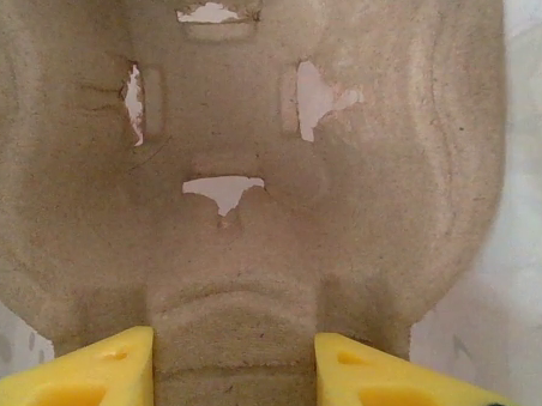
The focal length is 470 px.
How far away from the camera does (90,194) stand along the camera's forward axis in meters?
0.103

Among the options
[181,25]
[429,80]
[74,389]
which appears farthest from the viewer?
[181,25]

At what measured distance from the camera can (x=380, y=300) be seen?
0.321 ft

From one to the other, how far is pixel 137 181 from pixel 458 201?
0.072 meters

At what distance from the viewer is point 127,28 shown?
11.0 centimetres

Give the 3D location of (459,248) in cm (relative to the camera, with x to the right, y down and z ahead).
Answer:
(3.6, 0.9, 9.5)

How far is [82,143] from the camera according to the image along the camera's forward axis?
9.9 centimetres

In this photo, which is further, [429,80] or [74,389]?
[429,80]

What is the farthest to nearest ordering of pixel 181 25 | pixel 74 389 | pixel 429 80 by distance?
1. pixel 181 25
2. pixel 429 80
3. pixel 74 389

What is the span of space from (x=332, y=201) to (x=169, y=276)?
1.69 inches

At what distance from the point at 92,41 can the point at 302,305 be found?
72mm

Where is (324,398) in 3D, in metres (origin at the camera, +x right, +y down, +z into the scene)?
(0.008, 0.029, 0.073)

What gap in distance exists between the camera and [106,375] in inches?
2.84

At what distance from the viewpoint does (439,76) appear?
0.093 meters

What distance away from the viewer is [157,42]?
113mm

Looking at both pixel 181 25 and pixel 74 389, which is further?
pixel 181 25

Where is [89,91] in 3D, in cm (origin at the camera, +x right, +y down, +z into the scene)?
(-4.0, -2.4, 9.9)

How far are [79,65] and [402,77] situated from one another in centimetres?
6.7

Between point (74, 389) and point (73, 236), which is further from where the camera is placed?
point (73, 236)

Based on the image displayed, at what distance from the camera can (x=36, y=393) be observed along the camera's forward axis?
68mm

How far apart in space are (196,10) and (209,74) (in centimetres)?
1.6

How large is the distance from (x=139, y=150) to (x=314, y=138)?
4.4 cm

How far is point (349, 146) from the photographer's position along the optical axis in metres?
0.110
